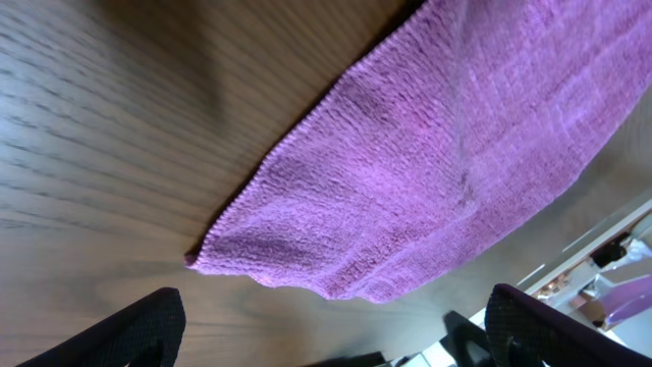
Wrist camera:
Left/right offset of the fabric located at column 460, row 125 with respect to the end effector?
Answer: right by 7.8 centimeters
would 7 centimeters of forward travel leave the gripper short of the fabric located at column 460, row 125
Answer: yep
